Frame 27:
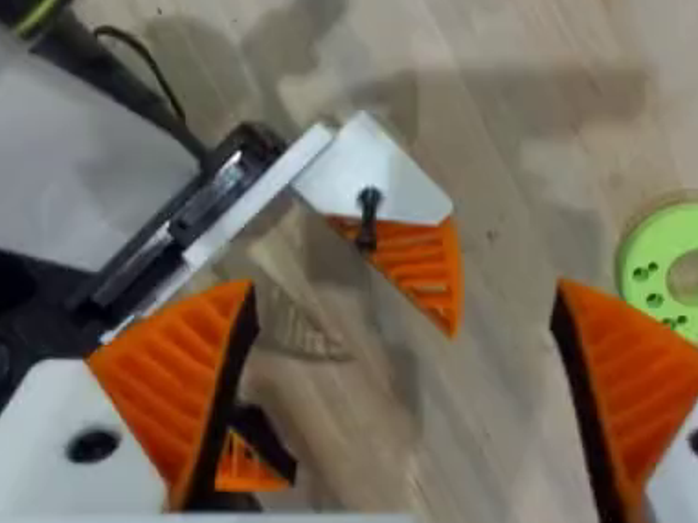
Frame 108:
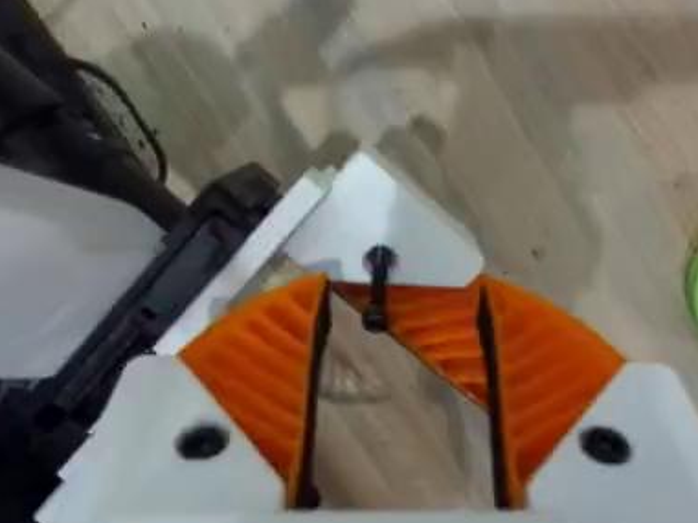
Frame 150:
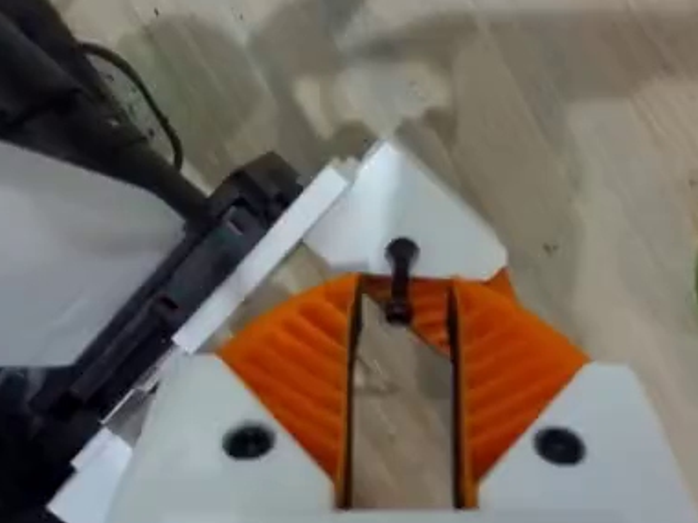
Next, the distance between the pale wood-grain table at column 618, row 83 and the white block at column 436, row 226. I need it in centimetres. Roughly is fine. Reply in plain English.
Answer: ~19 cm
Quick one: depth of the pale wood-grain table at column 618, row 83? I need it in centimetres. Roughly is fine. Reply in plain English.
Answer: About 34 cm.
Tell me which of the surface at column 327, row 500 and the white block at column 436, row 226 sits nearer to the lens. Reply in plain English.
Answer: That would be the surface at column 327, row 500.
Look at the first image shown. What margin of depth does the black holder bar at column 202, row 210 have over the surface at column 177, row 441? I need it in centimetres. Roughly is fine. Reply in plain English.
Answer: 12 cm behind.
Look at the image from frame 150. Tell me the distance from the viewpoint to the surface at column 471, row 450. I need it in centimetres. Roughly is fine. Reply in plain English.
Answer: It's about 11 cm away.
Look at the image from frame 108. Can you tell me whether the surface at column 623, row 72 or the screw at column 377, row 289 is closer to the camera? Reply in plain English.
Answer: The screw at column 377, row 289 is nearer the lens.
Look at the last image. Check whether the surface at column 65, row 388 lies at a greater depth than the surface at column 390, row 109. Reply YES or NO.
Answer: NO
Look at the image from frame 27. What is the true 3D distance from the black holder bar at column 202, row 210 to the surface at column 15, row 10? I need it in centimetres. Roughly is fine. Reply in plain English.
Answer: About 11 cm, straight-line.
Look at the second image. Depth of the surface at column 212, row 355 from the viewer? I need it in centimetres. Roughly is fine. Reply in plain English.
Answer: I'd estimate 15 cm.
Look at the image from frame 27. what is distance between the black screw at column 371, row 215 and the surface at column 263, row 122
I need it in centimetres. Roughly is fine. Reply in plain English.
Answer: That's roughly 20 cm.
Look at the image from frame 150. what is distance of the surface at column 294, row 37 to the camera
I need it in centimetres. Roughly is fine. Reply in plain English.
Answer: Estimated at 36 cm.
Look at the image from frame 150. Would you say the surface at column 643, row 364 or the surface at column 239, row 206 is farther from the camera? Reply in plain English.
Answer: Looks like the surface at column 643, row 364.
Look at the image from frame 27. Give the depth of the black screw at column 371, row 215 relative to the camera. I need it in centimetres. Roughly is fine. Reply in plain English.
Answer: Approximately 25 cm.
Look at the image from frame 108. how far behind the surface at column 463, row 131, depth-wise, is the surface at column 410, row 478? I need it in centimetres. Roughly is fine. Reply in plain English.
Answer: 7 cm farther.
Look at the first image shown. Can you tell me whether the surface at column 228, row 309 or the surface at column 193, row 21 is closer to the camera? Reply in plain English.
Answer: Going with the surface at column 228, row 309.
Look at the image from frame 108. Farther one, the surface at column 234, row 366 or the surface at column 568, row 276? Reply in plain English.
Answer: It would be the surface at column 568, row 276.
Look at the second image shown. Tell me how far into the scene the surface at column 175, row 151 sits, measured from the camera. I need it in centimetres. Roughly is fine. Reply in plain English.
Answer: Looks like 39 cm.
